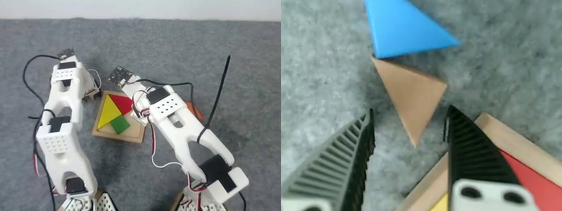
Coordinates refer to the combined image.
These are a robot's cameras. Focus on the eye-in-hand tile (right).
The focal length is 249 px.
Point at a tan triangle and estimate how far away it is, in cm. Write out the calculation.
Position in the image: (413, 94)
Opposite edges: (392, 102), (439, 79)
Span in the image = sqrt((439 - 392)**2 + (102 - 79)**2) = 52 px
Physical span ~ 2.2 cm
Distance = focal length * physical span / span in the image = 249 * 2.2 / 52 = 10.5 cm
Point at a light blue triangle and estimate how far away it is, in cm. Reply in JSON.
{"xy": [396, 25], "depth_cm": 9.5}
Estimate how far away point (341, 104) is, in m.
0.114
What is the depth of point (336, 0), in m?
0.099
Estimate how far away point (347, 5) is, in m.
0.100
